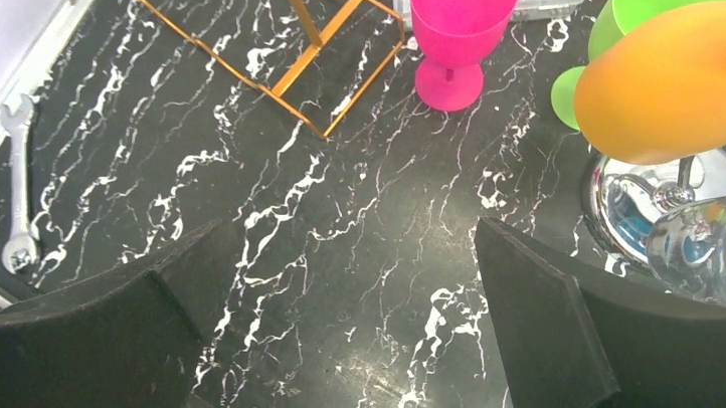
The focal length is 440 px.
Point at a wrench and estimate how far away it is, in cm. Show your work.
Position in the image: (19, 254)
Opposite edges: (18, 108), (21, 268)
Size in the image = sqrt((21 - 18)^2 + (268 - 108)^2) = 160 px
Physical size ≈ 20.3 cm
Depth = focal length * physical size / size in the image = 440 * 20.3 / 160 = 55.8 cm
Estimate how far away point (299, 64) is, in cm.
51.1
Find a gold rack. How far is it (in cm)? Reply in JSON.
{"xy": [289, 76], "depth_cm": 51.2}
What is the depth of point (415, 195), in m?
0.464
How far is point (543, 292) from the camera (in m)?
0.094
